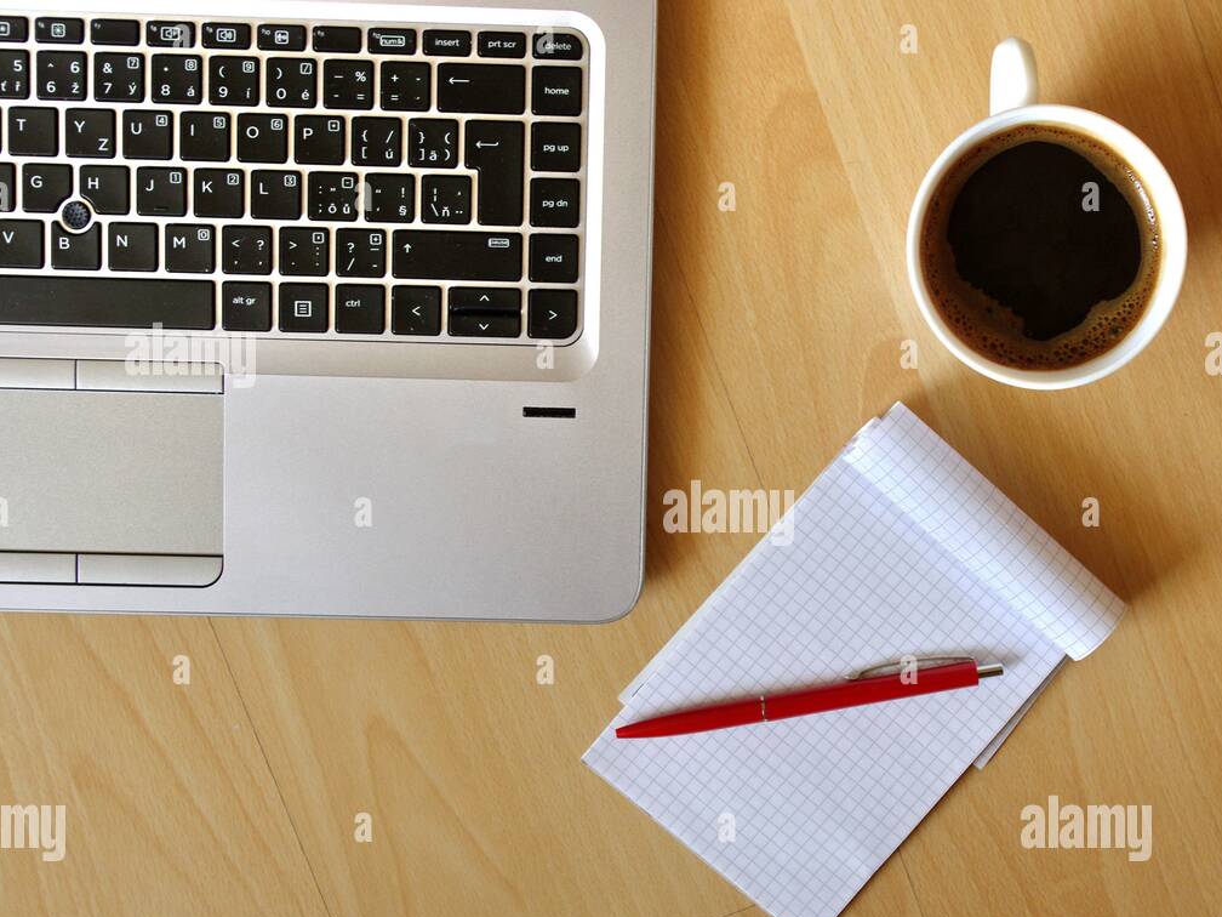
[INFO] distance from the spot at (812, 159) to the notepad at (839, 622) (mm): 163
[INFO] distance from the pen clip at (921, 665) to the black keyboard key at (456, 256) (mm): 213
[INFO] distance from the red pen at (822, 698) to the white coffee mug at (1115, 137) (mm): 210
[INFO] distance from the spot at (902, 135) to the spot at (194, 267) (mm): 244
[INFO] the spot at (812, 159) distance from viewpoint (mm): 497
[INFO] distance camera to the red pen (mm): 501
